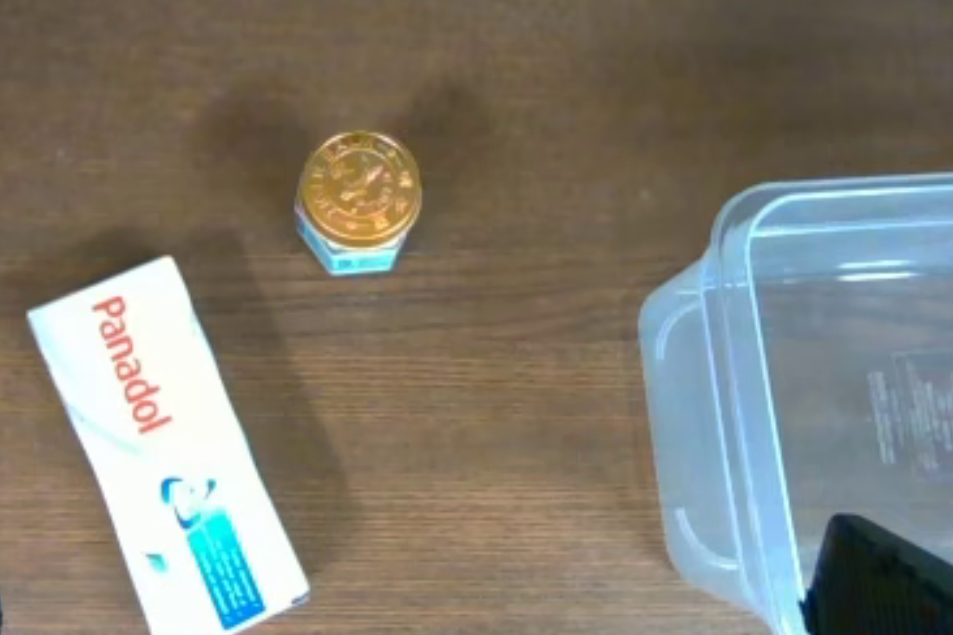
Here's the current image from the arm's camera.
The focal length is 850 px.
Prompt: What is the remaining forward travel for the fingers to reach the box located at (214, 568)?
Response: 0.12 m

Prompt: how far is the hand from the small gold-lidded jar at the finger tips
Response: 0.19 m

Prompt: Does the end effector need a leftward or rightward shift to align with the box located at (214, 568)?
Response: Left

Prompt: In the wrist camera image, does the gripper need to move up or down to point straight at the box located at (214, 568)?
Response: Down

